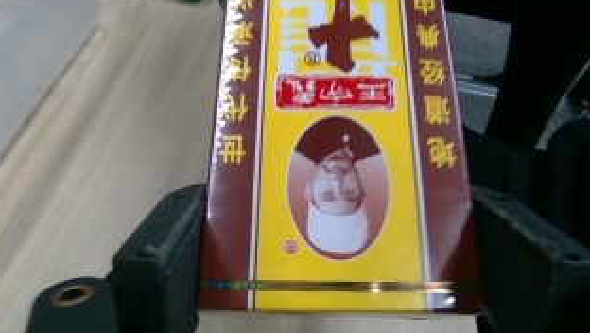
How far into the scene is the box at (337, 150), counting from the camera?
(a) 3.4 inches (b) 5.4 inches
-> (a)
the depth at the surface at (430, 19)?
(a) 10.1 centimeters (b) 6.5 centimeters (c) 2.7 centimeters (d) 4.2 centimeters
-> (a)
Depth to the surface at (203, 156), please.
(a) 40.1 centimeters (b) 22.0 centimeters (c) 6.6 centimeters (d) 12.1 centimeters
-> (b)
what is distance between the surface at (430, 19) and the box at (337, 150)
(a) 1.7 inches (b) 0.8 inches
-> (a)
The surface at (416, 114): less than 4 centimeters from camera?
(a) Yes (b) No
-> (b)
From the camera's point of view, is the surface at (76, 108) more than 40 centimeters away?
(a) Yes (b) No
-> (b)
